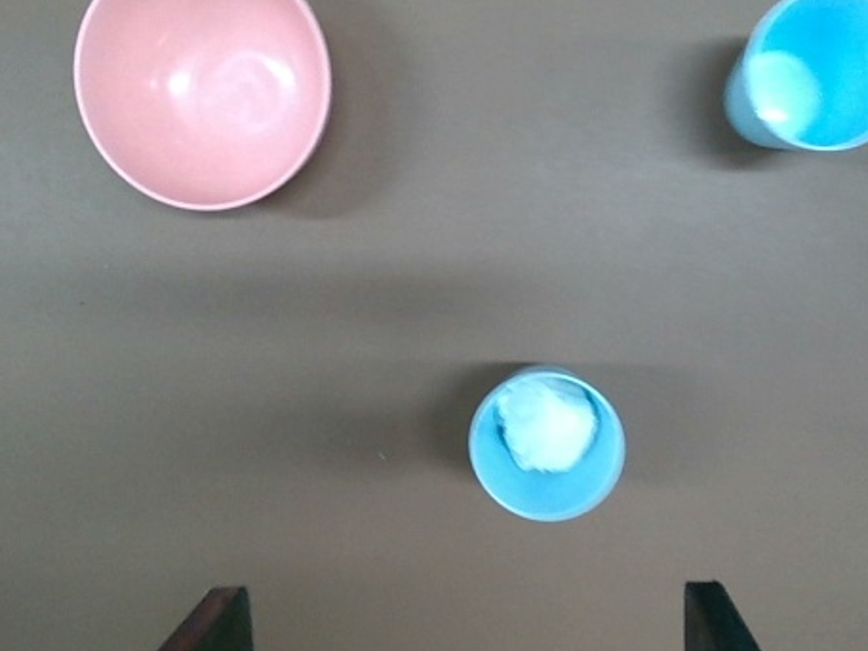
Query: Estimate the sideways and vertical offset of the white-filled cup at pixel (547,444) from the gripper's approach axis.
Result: Right 3.0 cm, down 3.9 cm
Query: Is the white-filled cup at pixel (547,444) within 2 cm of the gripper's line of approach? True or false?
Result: False
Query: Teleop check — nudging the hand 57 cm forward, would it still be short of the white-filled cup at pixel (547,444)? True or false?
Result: False
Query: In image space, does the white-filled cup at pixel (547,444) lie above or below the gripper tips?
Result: Above
